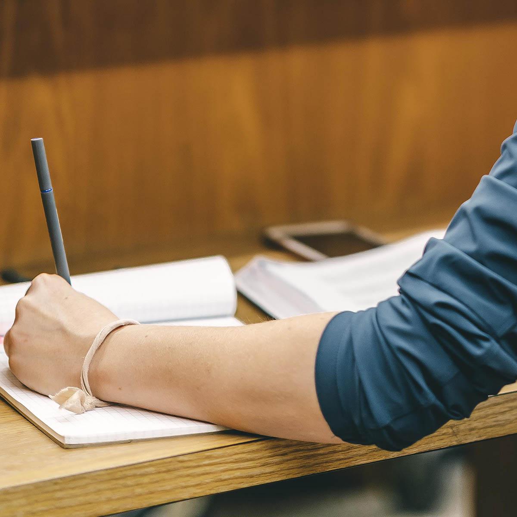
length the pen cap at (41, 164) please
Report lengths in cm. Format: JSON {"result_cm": 3.9}
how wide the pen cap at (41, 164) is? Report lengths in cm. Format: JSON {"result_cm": 0.9}
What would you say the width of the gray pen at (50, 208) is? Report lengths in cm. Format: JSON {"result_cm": 0.9}
